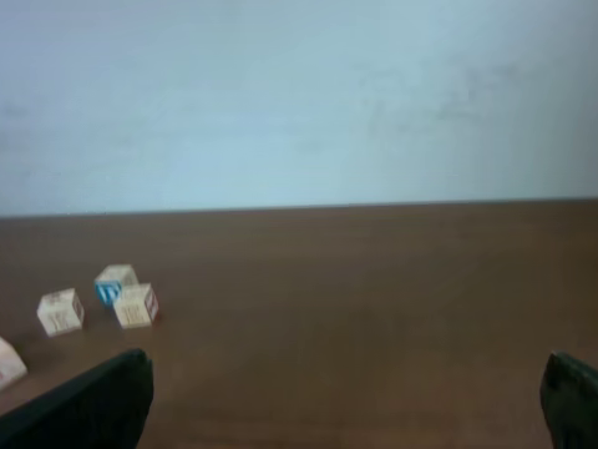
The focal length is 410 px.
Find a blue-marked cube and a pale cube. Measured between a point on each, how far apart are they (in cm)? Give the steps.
Blue-marked cube: pixel (117, 276), depth: about 45.0 cm
Pale cube: pixel (59, 312), depth: about 40.6 cm
Offset across the image: about 4.7 cm
Depth offset = 45.0 - 40.6 = 4.4 cm
Total distance = sqrt(offset across the image^2 + depth offset^2) = sqrt(4.7^2 + 4.4^2) = 6.4 cm
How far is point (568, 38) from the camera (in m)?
0.521
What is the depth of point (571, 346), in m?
0.362
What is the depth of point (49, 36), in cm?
56.8
